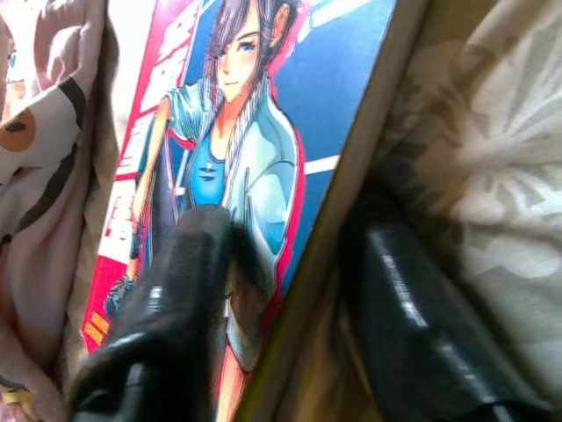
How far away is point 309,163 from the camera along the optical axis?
8.4 cm

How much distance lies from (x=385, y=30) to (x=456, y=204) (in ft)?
0.136

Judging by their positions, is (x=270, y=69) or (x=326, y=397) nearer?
(x=326, y=397)

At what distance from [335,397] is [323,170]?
51 mm

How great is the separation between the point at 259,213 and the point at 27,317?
0.259m

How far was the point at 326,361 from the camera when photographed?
0.272 feet

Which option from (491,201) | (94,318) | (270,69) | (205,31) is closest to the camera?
(491,201)

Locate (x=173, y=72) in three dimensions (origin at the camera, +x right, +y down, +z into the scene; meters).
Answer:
(-0.050, -0.065, 0.166)

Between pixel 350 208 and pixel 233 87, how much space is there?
0.069 m

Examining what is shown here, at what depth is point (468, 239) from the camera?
0.074m

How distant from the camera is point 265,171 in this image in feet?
0.318

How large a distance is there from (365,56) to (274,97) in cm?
3.2

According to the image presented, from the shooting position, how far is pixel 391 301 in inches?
2.59

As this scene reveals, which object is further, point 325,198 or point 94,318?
point 94,318

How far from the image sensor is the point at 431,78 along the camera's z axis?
0.080 meters

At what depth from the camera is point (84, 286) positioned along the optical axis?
23.7 centimetres

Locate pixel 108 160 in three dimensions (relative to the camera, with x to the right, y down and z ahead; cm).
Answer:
(-11.0, -3.2, 22.5)

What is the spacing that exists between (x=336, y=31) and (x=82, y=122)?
20.5 cm

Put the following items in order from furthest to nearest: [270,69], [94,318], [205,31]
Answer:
[94,318] > [205,31] > [270,69]

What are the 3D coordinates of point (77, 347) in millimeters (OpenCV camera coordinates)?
(-137, 94, 237)

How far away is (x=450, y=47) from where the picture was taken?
7.8cm

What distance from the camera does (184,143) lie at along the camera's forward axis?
0.483 feet
